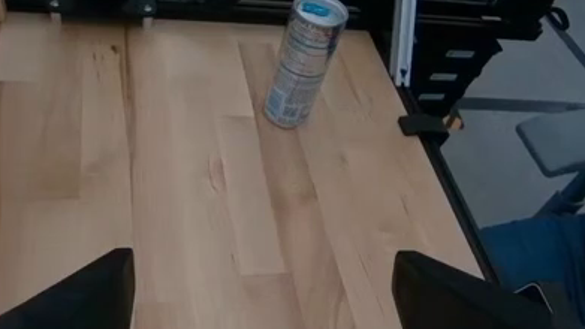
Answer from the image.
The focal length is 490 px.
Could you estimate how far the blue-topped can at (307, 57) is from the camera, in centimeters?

47.5 cm

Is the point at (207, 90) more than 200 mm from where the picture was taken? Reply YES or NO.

YES

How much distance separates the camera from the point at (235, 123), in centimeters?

53.1 cm

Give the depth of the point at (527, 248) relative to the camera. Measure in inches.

22.7 in

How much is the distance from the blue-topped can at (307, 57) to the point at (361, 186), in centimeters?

14.6 cm

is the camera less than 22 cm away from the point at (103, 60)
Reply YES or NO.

NO

